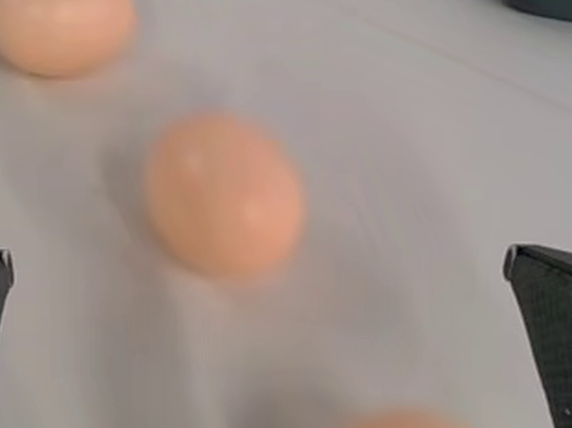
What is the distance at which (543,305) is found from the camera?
98mm

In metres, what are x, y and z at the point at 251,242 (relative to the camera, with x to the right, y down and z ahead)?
(-0.009, 0.007, 0.187)

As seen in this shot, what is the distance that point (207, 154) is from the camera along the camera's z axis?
0.622 feet

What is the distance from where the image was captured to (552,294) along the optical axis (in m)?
0.095

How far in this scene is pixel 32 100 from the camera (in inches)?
9.31

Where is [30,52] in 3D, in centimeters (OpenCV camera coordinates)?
(-8.3, -5.3, 23.1)

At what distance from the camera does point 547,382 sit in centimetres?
9.7

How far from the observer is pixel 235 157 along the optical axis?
18.9 cm

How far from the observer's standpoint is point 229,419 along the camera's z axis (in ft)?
0.578

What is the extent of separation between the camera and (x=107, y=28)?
239 millimetres

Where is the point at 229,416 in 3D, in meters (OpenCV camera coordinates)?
(-0.014, 0.050, 0.177)

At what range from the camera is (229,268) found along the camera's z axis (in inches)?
7.59
